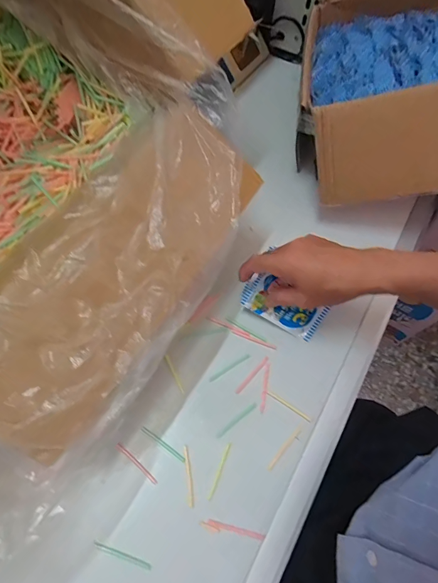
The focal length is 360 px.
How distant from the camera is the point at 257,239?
0.557m

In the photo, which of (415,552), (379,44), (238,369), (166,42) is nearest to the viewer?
(415,552)

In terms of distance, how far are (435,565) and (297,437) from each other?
0.187 meters

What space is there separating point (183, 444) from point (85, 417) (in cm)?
15.4

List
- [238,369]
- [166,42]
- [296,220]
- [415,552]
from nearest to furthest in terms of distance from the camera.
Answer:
[415,552]
[166,42]
[238,369]
[296,220]

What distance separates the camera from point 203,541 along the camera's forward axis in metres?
0.373

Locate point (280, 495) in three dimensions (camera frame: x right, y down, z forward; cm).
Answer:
(6.8, 22.6, 39.7)

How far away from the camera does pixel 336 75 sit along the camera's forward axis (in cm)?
57.0

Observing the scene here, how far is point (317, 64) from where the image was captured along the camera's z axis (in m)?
0.587

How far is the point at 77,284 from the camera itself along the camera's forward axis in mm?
308

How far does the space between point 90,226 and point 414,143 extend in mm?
415

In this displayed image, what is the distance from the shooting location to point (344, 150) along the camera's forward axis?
502 mm

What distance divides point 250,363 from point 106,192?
0.265 metres

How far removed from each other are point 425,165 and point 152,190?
0.370 m

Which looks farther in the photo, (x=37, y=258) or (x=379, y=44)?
(x=379, y=44)

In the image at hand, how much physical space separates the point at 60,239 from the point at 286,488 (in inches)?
13.83

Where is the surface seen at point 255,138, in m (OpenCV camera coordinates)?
(0.094, -0.391, 0.916)

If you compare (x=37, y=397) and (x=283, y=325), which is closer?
(x=37, y=397)

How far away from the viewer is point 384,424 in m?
0.493

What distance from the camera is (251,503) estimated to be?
0.391 metres

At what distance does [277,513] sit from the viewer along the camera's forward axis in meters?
0.387

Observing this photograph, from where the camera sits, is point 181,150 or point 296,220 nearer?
point 181,150

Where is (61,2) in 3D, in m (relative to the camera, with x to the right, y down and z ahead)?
(-0.167, -0.306, 0.380)
